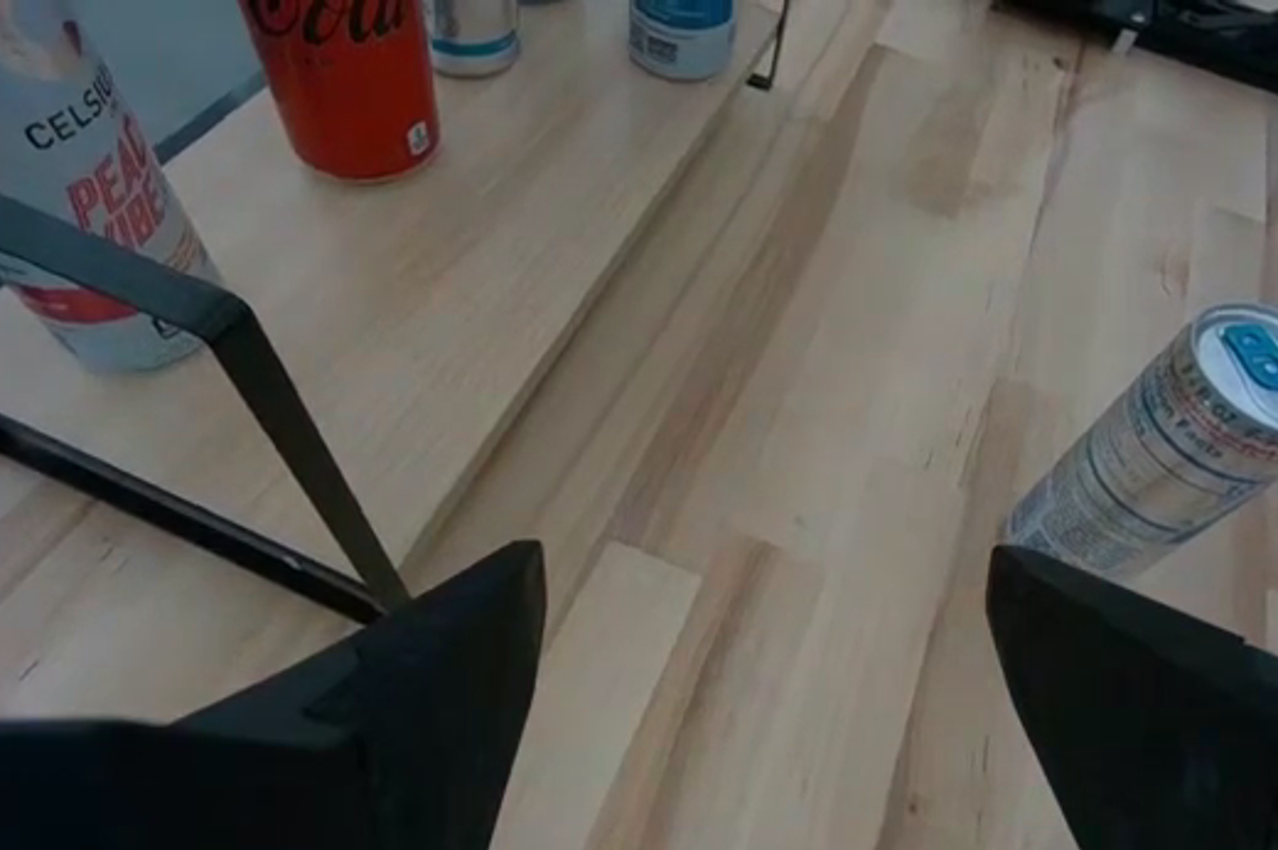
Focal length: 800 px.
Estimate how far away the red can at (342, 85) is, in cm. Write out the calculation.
Physical size ~ 6.3 cm
Opposite edges: (274, 95), (432, 73)
Size in the image = sqrt((432 - 274)**2 + (95 - 73)**2) = 160 px
Depth = focal length * physical size / size in the image = 800 * 6.3 / 160 = 31.5 cm
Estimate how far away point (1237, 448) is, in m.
0.235
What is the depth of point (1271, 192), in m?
0.520
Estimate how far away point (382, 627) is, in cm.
7.7
